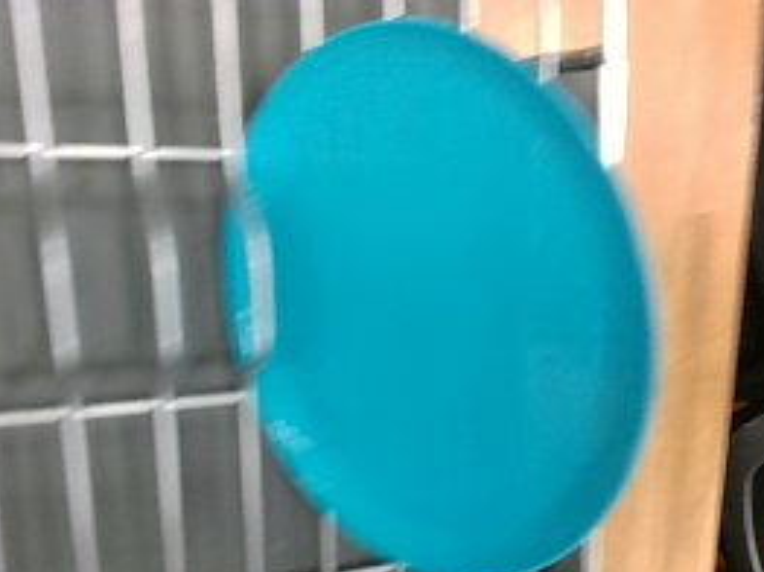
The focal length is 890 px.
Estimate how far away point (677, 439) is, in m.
0.495
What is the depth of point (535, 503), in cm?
27.5
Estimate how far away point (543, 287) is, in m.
0.258
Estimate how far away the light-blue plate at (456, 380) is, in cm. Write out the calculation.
Physical span: about 17.2 cm
Edges: (344, 33), (534, 566)
Span in pixels = sqrt((534 - 344)^2 + (566 - 33)^2) = 566 px
Depth = focal length * physical span / span in pixels = 890 * 17.2 / 566 = 27.0 cm
